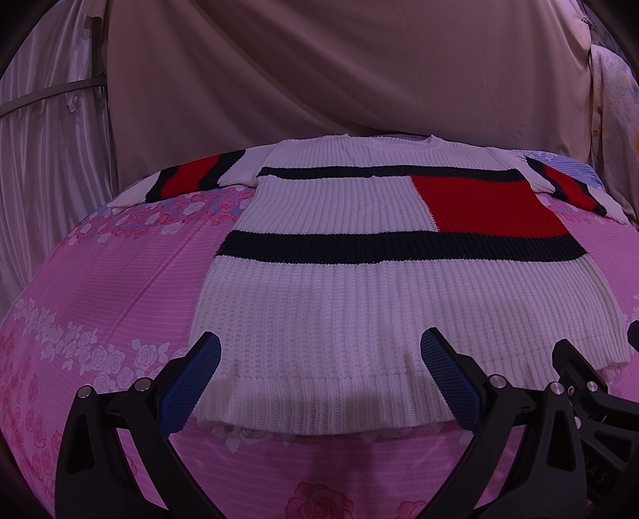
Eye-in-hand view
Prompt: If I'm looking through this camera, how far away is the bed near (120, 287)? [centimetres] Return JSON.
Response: {"answer_cm": 20.7}

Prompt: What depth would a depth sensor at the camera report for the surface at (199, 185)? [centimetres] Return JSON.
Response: {"answer_cm": 37.3}

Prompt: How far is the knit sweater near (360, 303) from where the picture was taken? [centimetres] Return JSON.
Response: {"answer_cm": 15.6}

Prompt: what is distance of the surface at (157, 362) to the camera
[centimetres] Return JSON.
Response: {"answer_cm": 14.4}

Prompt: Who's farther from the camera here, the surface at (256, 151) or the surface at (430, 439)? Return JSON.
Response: {"answer": "surface at (256, 151)"}

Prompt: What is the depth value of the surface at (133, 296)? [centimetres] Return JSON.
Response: {"answer_cm": 19.5}

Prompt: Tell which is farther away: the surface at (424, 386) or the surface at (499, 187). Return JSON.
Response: {"answer": "surface at (499, 187)"}

